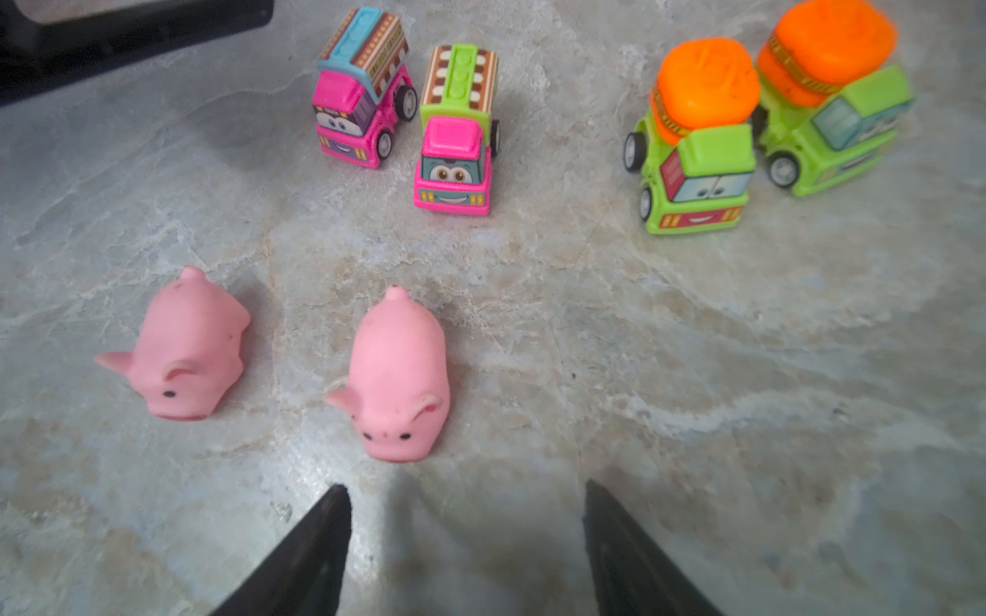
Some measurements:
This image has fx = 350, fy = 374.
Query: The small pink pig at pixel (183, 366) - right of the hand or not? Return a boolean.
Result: false
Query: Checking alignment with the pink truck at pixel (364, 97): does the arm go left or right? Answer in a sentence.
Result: In this image, the pink truck at pixel (364, 97) sits on the gripper's left.
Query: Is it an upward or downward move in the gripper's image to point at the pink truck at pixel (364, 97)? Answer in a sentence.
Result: To face the pink truck at pixel (364, 97) head-on, the arm should shift in its camera frame up.
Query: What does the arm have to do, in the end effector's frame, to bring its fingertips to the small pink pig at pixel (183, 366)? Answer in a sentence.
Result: The fingertips will meet the small pink pig at pixel (183, 366) after a gripper-frame move of 8.9 centimeters to the left, 2.2 centimeters up and 3.0 centimeters forward.
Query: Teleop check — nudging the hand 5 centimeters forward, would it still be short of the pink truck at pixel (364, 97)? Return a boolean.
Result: true
